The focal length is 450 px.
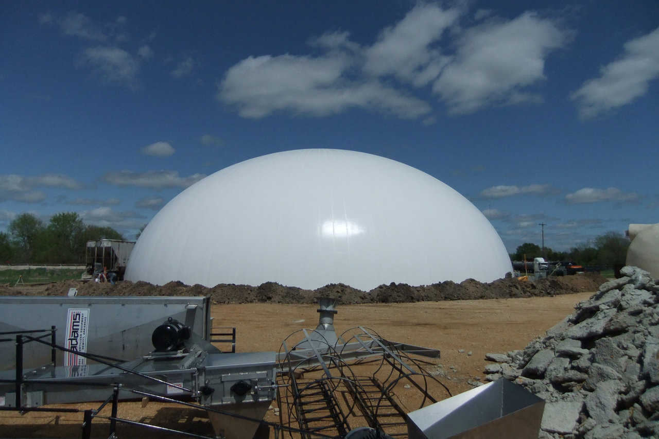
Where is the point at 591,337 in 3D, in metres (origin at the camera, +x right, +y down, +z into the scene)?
(4.09, 1.84, 6.96)

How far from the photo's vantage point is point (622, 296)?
25.6 feet

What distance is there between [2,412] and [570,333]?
837cm

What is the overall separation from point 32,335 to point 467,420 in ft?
17.2

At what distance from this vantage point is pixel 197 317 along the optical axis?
6.09m

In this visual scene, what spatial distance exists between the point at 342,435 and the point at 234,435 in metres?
1.46

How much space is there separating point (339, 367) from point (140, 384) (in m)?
2.91

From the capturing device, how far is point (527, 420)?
371cm

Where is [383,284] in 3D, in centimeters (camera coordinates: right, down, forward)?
(229, 279, 1902)

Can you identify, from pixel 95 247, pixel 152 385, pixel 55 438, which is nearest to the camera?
pixel 152 385

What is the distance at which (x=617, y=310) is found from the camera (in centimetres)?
742

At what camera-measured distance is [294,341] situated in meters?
11.3

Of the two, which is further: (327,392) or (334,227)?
(334,227)

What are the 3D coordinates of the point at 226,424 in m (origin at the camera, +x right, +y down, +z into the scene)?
(-1.04, 2.07, 4.51)

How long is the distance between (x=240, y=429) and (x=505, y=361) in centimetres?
604

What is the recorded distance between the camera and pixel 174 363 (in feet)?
14.9

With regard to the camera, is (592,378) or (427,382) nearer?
(592,378)

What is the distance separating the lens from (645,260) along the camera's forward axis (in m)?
12.8

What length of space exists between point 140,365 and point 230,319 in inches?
413

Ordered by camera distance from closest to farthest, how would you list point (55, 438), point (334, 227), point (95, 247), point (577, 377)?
point (55, 438) < point (577, 377) < point (334, 227) < point (95, 247)

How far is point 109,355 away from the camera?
5.89m

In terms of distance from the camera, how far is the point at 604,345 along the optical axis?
6.26 m

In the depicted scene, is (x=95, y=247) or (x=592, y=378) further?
(x=95, y=247)
